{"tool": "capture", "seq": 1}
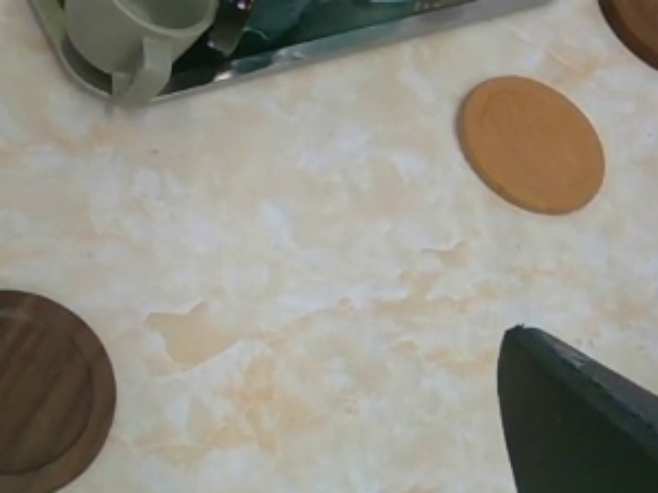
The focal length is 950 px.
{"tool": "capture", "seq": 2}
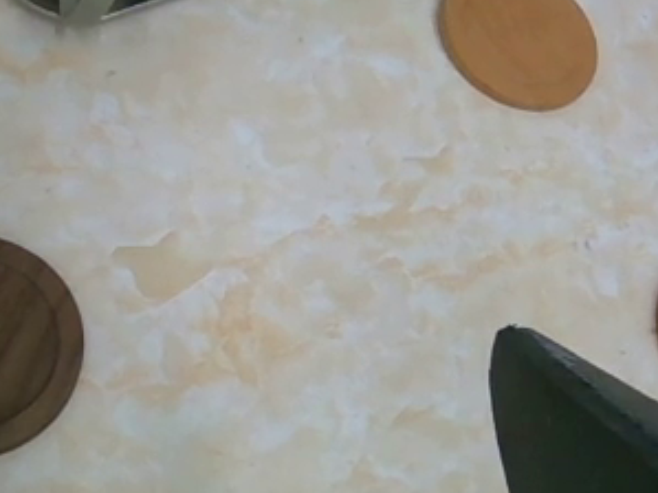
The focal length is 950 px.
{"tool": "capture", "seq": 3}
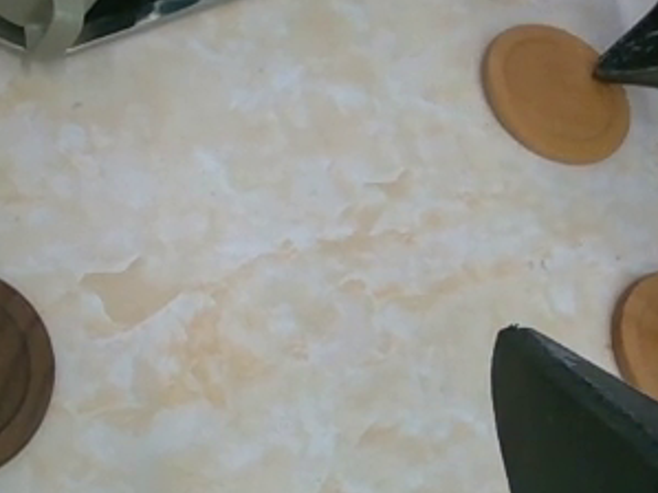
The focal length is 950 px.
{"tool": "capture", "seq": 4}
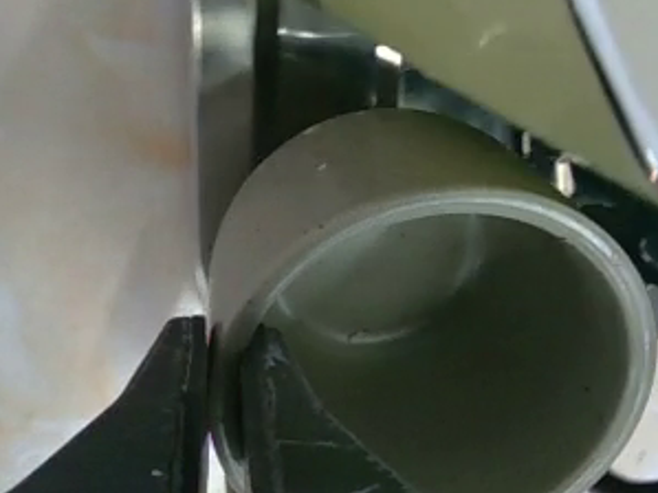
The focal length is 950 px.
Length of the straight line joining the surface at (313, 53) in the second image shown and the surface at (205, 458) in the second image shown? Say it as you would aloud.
twenty-one centimetres
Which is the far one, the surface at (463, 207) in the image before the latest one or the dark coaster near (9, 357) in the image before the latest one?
the surface at (463, 207) in the image before the latest one
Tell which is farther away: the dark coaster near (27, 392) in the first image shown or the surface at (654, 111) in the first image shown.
the surface at (654, 111) in the first image shown
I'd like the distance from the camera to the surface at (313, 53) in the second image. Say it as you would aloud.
forty-seven centimetres
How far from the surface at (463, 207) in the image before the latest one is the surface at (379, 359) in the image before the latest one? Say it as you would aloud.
ten centimetres
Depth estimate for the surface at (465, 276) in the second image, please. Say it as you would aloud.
forty-five centimetres
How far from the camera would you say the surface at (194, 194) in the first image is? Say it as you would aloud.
forty-six centimetres
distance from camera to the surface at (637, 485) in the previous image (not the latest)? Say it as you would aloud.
ten centimetres
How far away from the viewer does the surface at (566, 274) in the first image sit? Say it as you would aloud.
fifty-two centimetres
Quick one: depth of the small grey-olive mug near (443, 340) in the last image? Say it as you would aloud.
nineteen centimetres
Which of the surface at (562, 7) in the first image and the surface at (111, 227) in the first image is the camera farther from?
the surface at (562, 7) in the first image
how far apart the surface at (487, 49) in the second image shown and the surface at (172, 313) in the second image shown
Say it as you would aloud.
twenty-three centimetres
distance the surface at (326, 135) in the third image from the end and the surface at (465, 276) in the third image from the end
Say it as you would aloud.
nine centimetres
